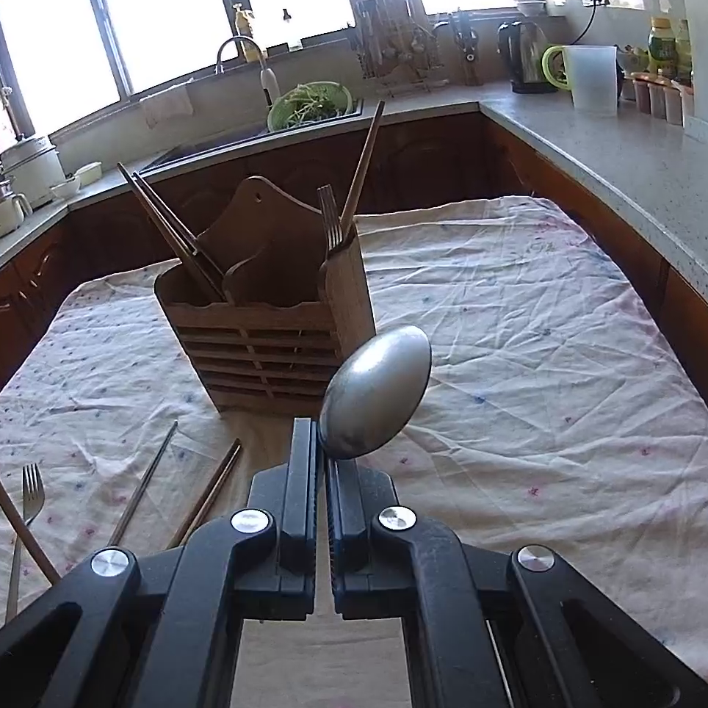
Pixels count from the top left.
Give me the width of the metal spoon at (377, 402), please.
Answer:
20 mm
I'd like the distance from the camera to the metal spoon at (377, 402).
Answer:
98 mm
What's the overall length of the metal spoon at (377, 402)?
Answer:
37 mm
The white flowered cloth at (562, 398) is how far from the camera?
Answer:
307 mm
